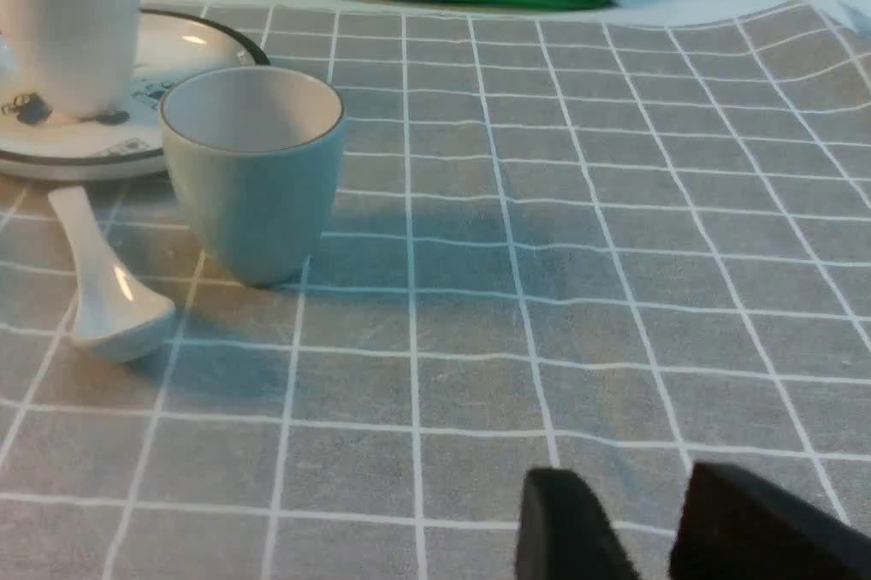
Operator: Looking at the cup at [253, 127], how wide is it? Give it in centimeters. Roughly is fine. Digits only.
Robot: 7
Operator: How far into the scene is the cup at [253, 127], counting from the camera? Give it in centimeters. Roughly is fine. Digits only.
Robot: 34
